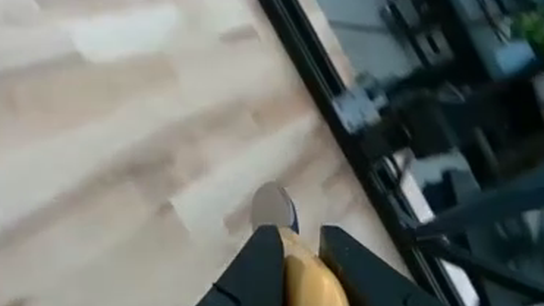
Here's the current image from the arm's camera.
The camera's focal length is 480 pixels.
the spot at (484,41) distance from lens ... 105.3 cm
depth to the spot at (87,38) ... 40.8 cm
the spot at (345,295) z distance from camera ... 7.7 cm
